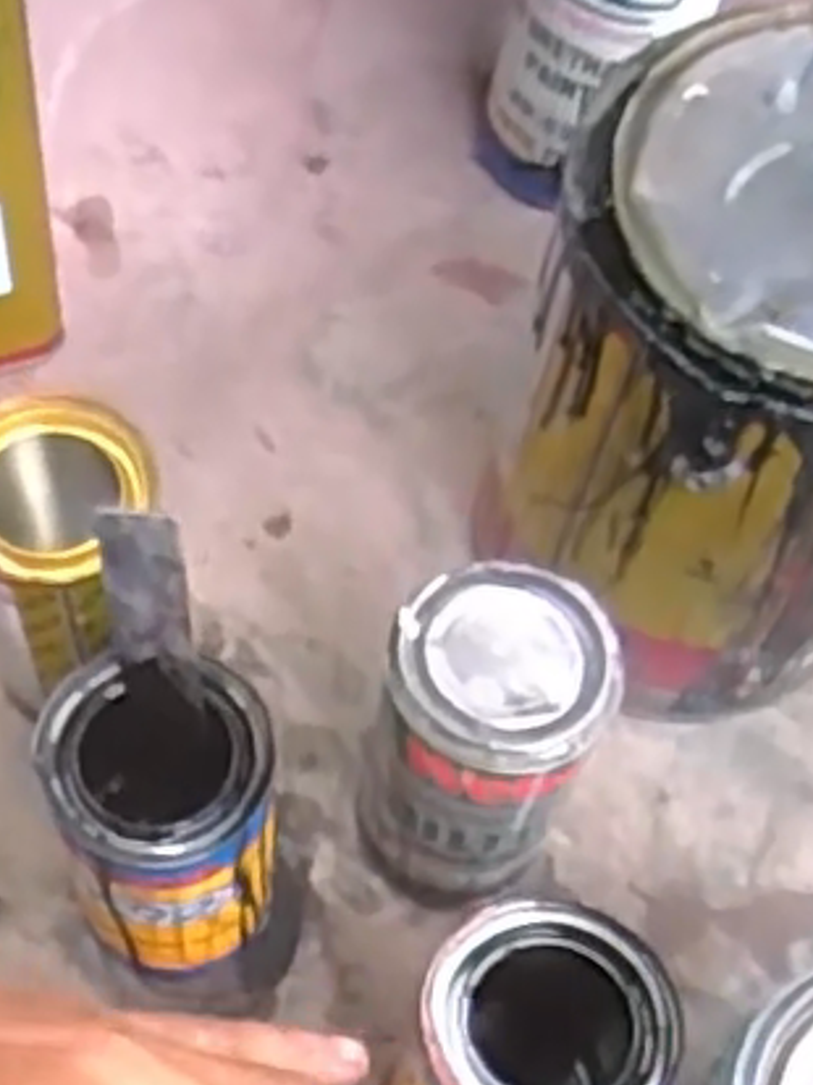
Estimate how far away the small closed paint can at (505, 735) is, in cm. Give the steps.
Endpoints: (485, 563), (485, 899)
True size ≈ 11.8 cm
Apparent size = 899 − 563 = 336 px
Focal length ≈ 1530 px
Distance = focal length × true size / apparent size = 1530 × 11.8 / 336 = 53.7 cm
